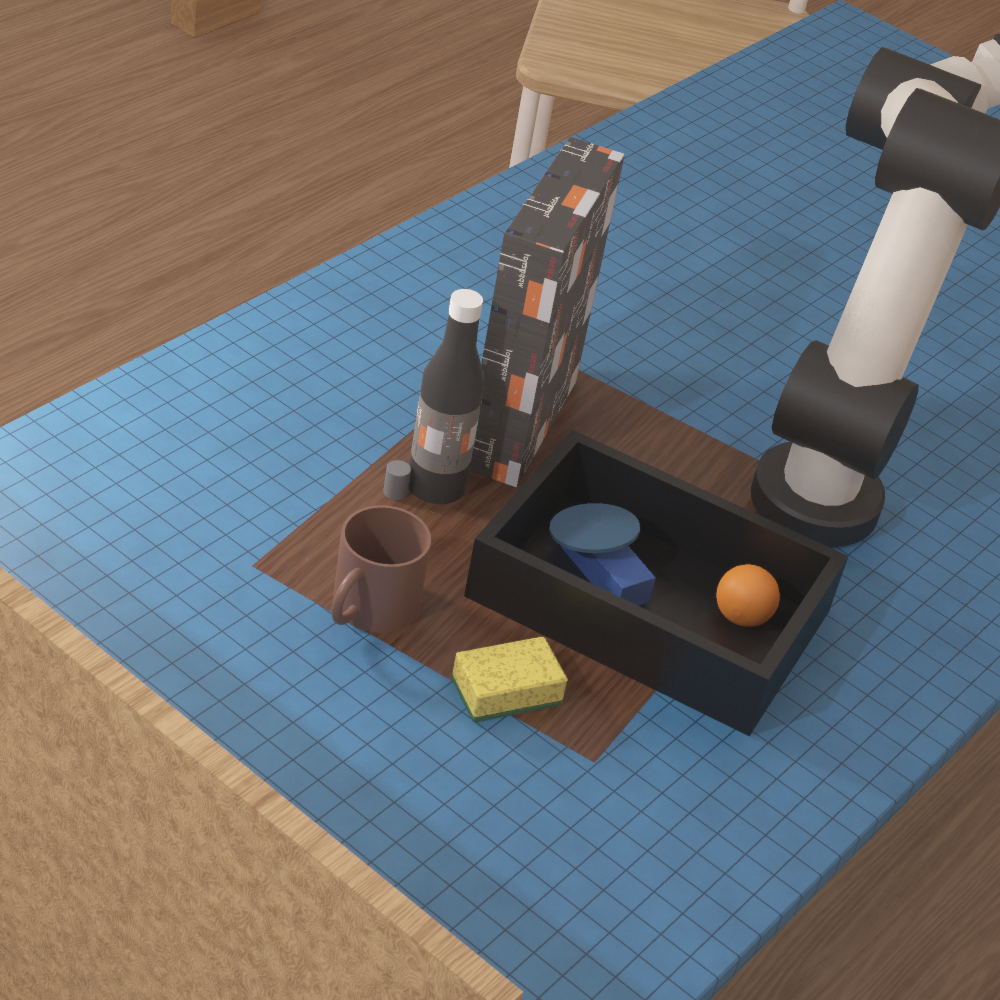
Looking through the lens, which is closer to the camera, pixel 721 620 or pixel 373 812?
pixel 373 812

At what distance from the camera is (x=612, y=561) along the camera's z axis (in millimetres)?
1952

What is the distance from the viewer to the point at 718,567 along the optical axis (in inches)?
79.45

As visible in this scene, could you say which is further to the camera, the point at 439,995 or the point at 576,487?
the point at 576,487

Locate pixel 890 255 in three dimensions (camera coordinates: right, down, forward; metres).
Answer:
(0.373, -0.234, 1.955)

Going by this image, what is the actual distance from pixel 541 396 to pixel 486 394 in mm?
58

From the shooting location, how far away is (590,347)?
2266mm

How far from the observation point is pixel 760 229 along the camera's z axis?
2497mm

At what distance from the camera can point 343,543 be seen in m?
1.849

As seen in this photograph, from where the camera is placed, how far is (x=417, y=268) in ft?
7.648

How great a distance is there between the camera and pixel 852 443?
1986mm

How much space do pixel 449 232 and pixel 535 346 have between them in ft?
1.574

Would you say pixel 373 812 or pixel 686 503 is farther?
pixel 686 503

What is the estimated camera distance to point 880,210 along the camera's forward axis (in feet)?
8.431

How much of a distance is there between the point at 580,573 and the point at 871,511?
31.5 centimetres

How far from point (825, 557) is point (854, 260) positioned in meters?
0.643

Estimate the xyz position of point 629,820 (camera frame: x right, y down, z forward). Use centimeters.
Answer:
(11.2, 27.6, 176.2)
